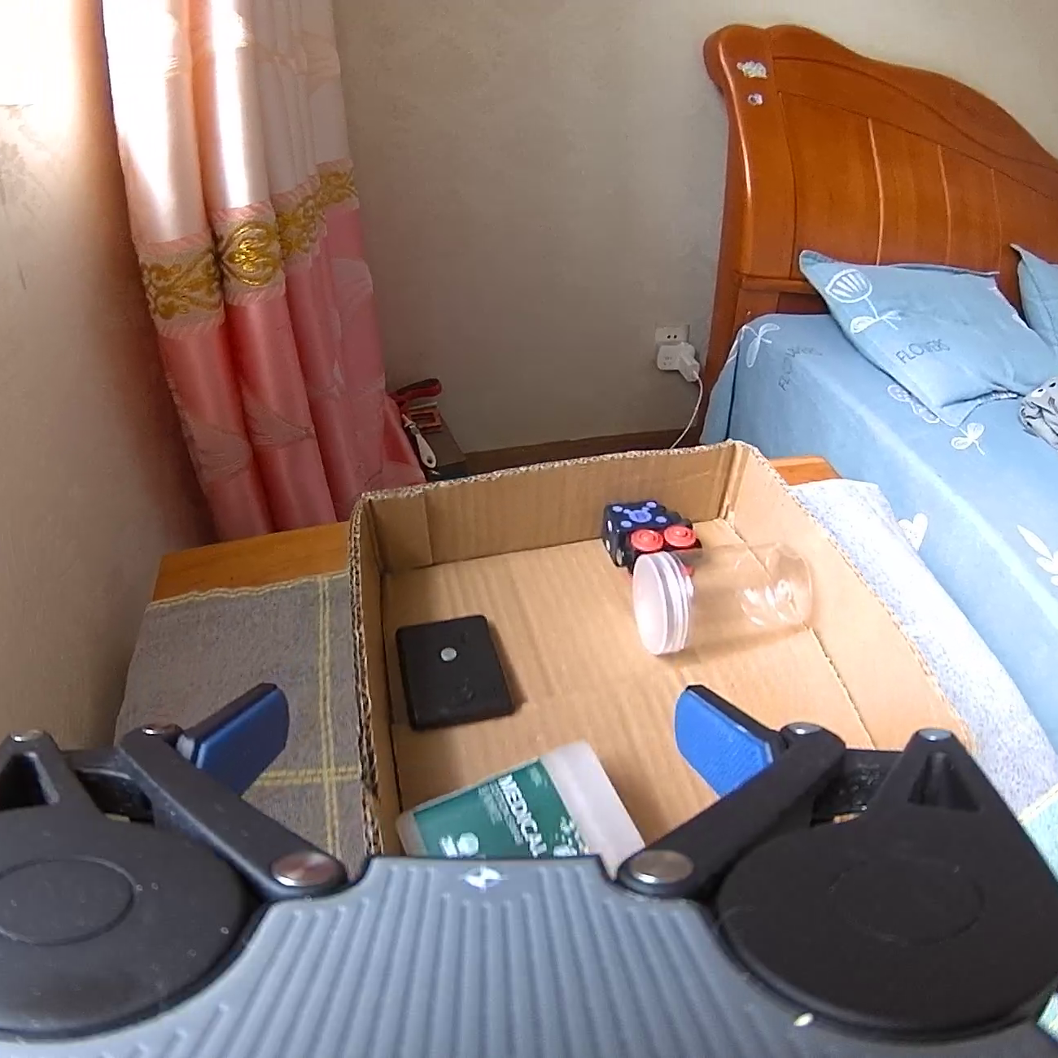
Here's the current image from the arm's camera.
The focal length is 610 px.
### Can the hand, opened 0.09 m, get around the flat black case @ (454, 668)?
yes

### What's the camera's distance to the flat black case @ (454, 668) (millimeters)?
306 mm

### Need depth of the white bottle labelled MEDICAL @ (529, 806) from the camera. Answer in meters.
0.21 m

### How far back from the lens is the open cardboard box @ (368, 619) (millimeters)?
291 mm

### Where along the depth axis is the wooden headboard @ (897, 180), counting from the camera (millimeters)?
903 mm

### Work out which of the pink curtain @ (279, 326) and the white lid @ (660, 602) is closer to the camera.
the white lid

